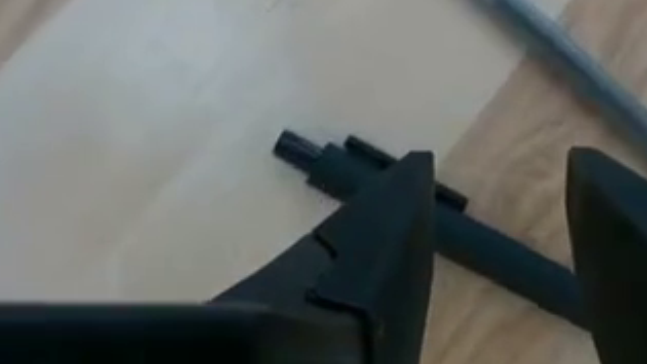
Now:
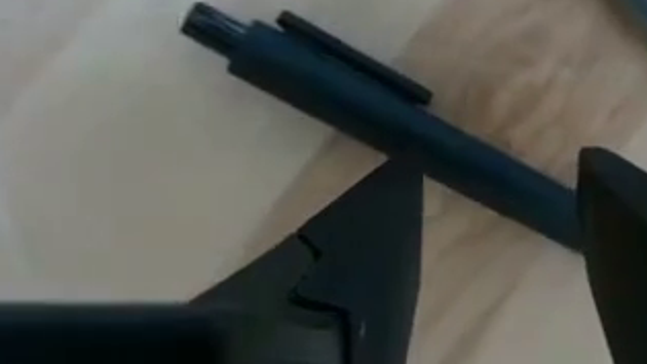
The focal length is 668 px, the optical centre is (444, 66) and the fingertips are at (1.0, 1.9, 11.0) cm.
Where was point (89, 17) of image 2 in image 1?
[202, 145]
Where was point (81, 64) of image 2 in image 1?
[193, 183]
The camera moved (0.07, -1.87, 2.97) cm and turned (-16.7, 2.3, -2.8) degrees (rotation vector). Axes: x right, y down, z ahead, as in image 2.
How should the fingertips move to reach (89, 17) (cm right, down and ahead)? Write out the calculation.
In image 1: (202, 145)
Lens distortion: small
Corrected for the turn = (202, 145) rotated by (16.7, -2.3, 2.8) degrees = (169, -65)
Disparity in y = -65 − 17 = -82 px
Pixels from centre = -65 − 66 = -131 px
Depth = (focal length × move down − pixels from centre × move ahead) ÷ disparity = (668 × (-1.87) − (-131) × 2.97) ÷ (-82) = (-1249.16 − (-389.07)) ÷ (-82) = -860.09 ÷ (-82) = 10.5 cm
Right of the camera = (x − centre x) × depth ÷ focal length = (89 − 444) × 10.5 ÷ 668 = -5.6 cm
Down from the camera = (y − centre y) × depth ÷ focal length = (17 − 66) × 10.5 ÷ 668 = -0.8 cm
Offset = (right, down, depth) − fingertips = (-5.6, -0.8, 10.5) − (1.0, 1.9, 11.0) = (-6.6, -2.7, -0.5) cm
Would the fingertips close on that exact spot? no
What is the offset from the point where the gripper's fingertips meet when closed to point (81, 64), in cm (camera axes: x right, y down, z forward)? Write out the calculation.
In image 1: (193, 183)
Lens distortion: small
Corrected for the turn = (193, 183) rotated by (16.7, -2.3, 2.8) degrees = (163, -26)
Disparity in y = -26 − 64 = -90 px
Pixels from centre = -26 − 66 = -92 px
Depth = (focal length × move down − pixels from centre × move ahead) ÷ disparity = (668 × (-1.87) − (-92) × 2.97) ÷ (-90) = (-1249.16 − (-273.24)) ÷ (-90) = -975.92 ÷ (-90) = 10.8 cm
Right of the camera = (x − centre x) × depth ÷ focal length = (81 − 444) × 10.8 ÷ 668 = -5.9 cm
Down from the camera = (y − centre y) × depth ÷ focal length = (64 − 66) × 10.8 ÷ 668 = 0.0 cm
Offset = (right, down, depth) − fingertips = (-5.9, 0.0, 10.8) − (1.0, 1.9, 11.0) = (-6.9, -1.9, -0.2) cm
Would the fingertips close on that exact spot? no
